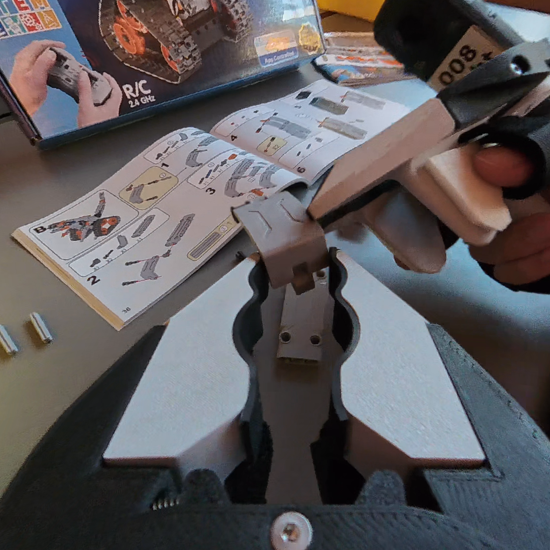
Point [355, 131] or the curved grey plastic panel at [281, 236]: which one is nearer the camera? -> the curved grey plastic panel at [281, 236]
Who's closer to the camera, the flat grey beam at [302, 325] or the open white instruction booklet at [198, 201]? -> the flat grey beam
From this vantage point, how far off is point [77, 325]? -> 213 mm
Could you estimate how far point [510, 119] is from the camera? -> 138 mm
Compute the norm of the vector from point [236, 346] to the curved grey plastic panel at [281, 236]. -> 53 mm
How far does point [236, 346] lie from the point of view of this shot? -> 89 mm
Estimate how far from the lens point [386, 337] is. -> 88 mm
